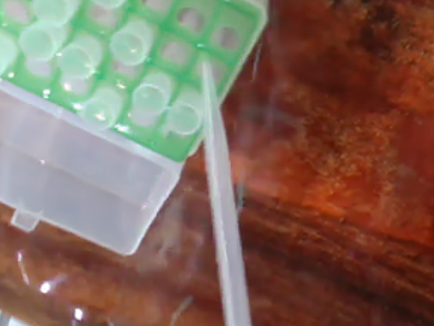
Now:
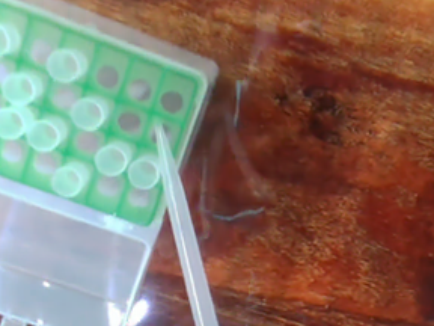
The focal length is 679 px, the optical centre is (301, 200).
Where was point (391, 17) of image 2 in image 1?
out of view
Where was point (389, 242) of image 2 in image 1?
[419, 167]
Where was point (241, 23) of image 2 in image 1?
out of view
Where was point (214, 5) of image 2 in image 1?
out of view
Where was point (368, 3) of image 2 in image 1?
out of view
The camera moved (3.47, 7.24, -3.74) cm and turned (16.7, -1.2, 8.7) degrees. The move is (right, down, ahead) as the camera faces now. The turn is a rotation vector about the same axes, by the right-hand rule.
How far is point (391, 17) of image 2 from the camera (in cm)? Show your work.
In image 1: out of view, so can't triangulate
Estimated depth ≈ 46.9 cm
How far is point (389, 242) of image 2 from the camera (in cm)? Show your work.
In image 1: (419, 167)
Lens distortion: small
With the camera's turn undone = (419, 167) rotated by (-16.7, 1.2, -8.7) degrees = (446, 348)
Disparity in y = 348 − 242 = 106 px
Pixels from centre = 348 − 200 = 148 px
Depth = (focal length × move down − pixels from centre × move ahead) ÷ disparity = (679 × 7.24 − 148 × (-3.74)) ÷ 106 = (4915.96 − (-553.52)) ÷ 106 = 5469.48 ÷ 106 = 51.6 cm
